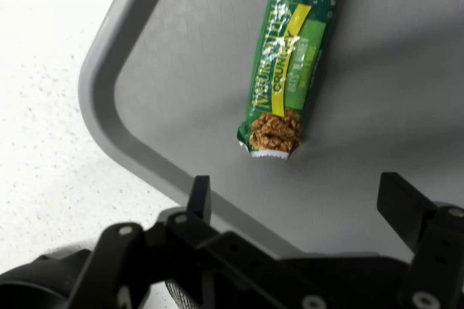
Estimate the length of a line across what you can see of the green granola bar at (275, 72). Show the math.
Physical size ≈ 3.8 cm
Edges: (253, 67), (311, 82)
Apparent size = √((311 - 253)² + (82 - 67)²) = 60 px
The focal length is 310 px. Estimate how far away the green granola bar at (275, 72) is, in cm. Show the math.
Depth = focal length × physical size / apparent size = 310 × 3.8 / 60 = 19.6 cm
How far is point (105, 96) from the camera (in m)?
0.236
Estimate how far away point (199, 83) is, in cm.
23.0
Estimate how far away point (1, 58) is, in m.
0.243
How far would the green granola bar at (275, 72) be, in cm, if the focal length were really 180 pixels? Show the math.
Depth = focal length × physical size / apparent size = 180 × 3.8 / 60 = 11.4 cm
